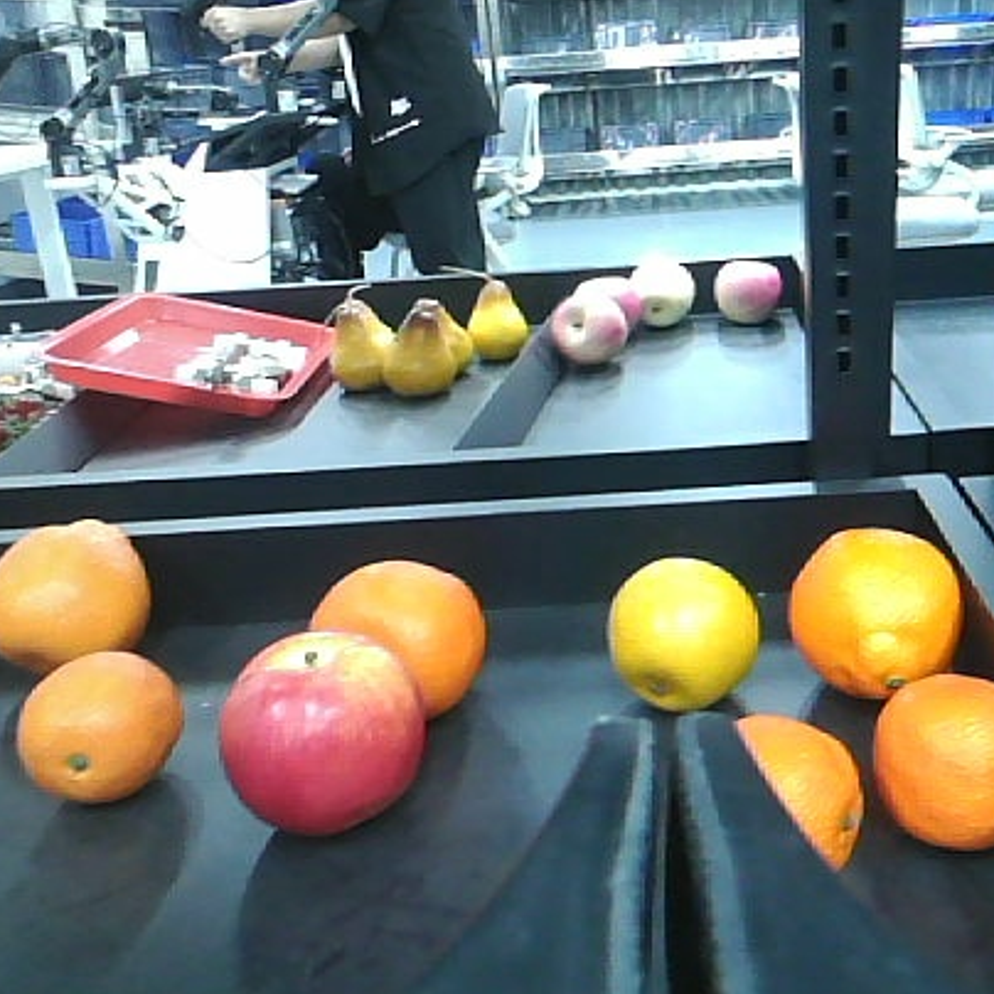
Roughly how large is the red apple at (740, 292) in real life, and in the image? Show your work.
Real size: about 7.8 cm
Opposite edges: (714, 292), (781, 292)
Size in the image = 781 - 714 = 67 px
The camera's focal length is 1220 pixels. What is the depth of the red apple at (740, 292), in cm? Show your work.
Distance = focal length * real size / size in the image = 1220 * 7.8 / 67 = 142.0 cm
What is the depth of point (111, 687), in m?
0.625
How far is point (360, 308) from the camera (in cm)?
131.8
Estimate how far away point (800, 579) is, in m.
0.685
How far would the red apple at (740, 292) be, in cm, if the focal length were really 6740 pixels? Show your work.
Distance = focal length * real size / size in the image = 6740 * 7.8 / 67 = 784.7 cm
